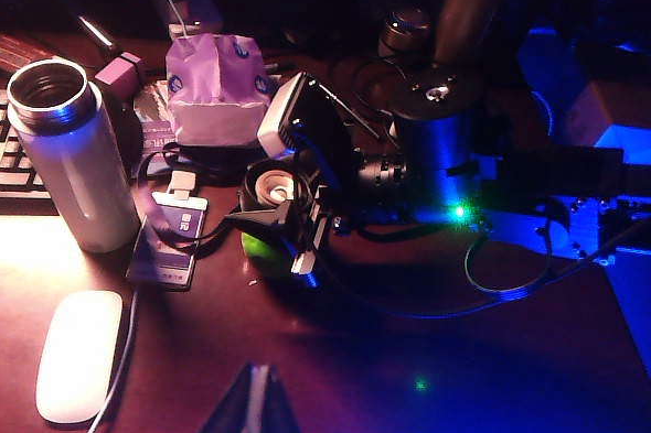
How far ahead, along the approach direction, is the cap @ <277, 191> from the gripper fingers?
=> 31.0 cm
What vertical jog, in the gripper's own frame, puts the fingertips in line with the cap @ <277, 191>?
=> down by 14.7 cm
